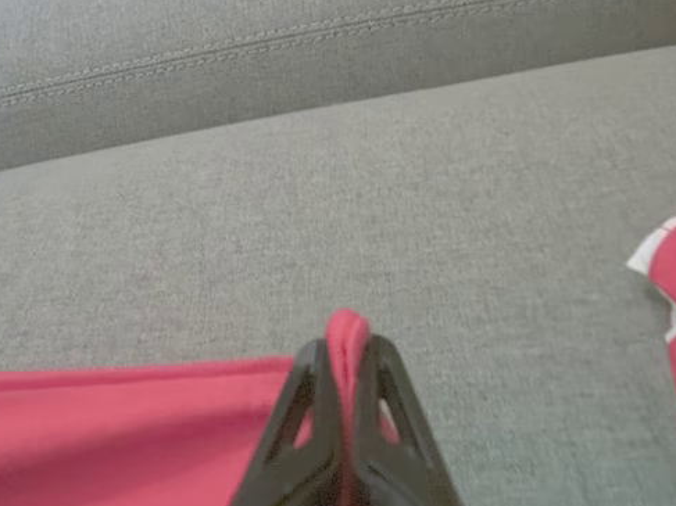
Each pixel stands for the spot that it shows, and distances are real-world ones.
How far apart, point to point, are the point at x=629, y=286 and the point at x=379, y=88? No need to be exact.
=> Around 10 in.
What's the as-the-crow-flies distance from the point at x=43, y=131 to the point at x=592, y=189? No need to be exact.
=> Around 14 in.
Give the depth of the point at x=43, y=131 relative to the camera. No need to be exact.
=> Around 17 in.
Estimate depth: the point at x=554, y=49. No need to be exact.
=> Around 15 in.
